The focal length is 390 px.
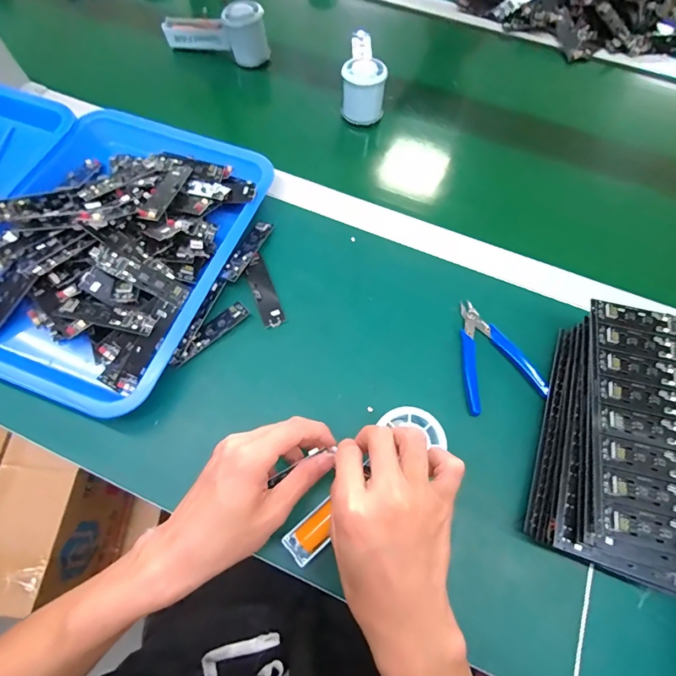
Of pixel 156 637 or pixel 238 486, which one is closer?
pixel 238 486

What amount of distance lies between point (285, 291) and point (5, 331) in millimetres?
283

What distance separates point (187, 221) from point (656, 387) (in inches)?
18.34

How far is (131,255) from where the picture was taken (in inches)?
14.94

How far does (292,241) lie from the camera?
44.8 centimetres

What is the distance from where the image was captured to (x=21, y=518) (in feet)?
1.70

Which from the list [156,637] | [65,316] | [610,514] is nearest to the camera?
[610,514]

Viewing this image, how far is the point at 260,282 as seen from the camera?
0.42m

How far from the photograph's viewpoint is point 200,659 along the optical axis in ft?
1.37

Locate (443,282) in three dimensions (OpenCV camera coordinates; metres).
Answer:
(0.118, -0.062, 0.435)

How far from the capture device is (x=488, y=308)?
0.42 meters

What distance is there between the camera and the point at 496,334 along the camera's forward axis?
1.336ft

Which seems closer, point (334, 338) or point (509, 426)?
point (509, 426)

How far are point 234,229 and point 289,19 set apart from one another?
0.64 meters

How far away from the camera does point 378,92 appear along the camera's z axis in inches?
19.87

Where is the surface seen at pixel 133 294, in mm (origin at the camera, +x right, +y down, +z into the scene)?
(-193, -41, 370)

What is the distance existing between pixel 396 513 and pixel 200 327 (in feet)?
0.88

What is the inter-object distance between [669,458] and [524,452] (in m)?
0.10

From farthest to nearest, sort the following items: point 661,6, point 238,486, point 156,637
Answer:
point 661,6 > point 156,637 > point 238,486

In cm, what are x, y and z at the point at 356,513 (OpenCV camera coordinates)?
(1.1, 10.5, 23.5)

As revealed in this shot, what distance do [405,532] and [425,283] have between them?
10.73 inches

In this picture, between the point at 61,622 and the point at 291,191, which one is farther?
the point at 291,191

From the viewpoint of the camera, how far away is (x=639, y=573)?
299 mm
